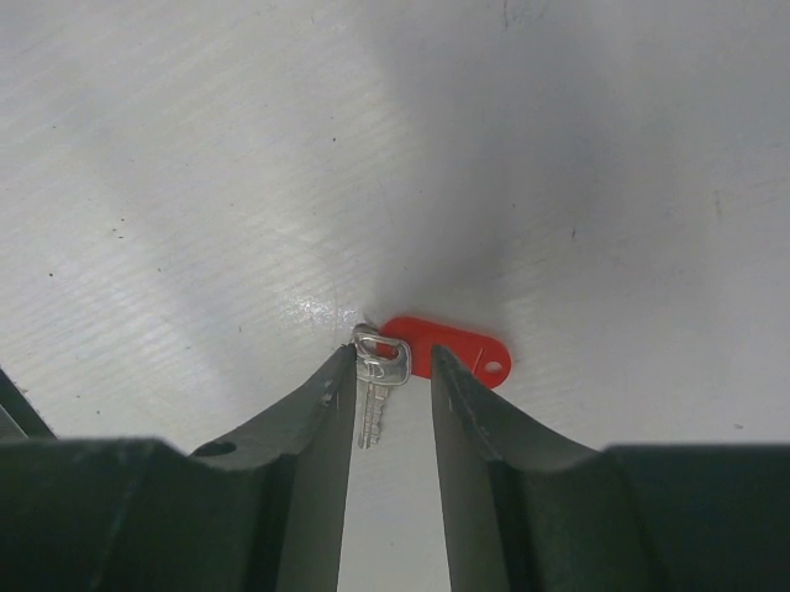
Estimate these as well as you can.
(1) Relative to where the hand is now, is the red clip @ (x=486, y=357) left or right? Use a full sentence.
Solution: In this image, the red clip @ (x=486, y=357) sits on the gripper's right.
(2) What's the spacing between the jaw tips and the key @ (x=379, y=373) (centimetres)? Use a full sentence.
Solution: The gap from the gripper tips to the key @ (x=379, y=373) is around 2.8 cm.
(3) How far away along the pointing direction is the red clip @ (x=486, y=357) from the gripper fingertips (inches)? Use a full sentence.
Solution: Only counting the approach direction, the red clip @ (x=486, y=357) is forward of the fingertip plane by 0.5 in.
